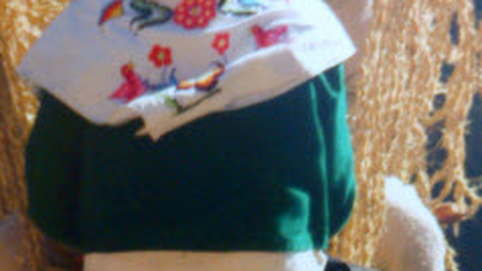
- Please tell me the depth of point column 193, row 176 as seen from the camera.
- It's roughly 6.7ft from the lens.
- Please tell me the depth of point column 244, row 183 as seen from the camera.
- It's roughly 6.7ft from the lens.
- Please tell me the depth of the person sitting on rope bridge @ column 211, row 195 as seen from the camera.
- It's roughly 6.7ft from the lens.
- Please tell me the depth of the white embroidered cloth @ column 185, row 43 as seen from the camera.
- It's roughly 6.7ft from the lens.
- Please tell me the depth of point column 150, row 187 as seen from the camera.
- It's roughly 6.7ft from the lens.
- Please tell me the depth of point column 298, row 158 as seen from the camera.
- It's roughly 6.7ft from the lens.
- How far apart are the white embroidered cloth @ column 185, row 43 and the person sitting on rope bridge @ column 211, row 195 in real space, point to point?
- It's about 0.7ft.
